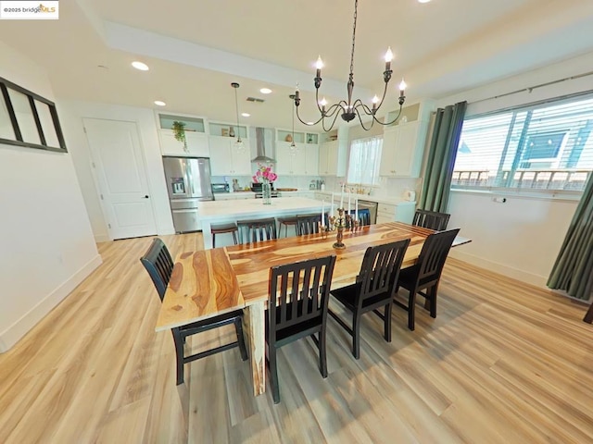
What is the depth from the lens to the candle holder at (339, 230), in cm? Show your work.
Edge pixels: (338, 208), (338, 248)
True span parallel to the image plane ≈ 37.7 cm
Apparent span = 248 − 208 = 40 px
Focal length ≈ 200 px
Depth = focal length × true span / apparent span = 200 × 37.7 / 40 = 188.5 cm
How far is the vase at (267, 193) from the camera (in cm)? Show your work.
Edge pixels: (266, 182), (266, 204)
True span parallel to the image plane ≈ 37.4 cm
Apparent span = 204 − 182 = 22 px
Depth = focal length × true span / apparent span = 200 × 37.4 / 22 = 340.0 cm
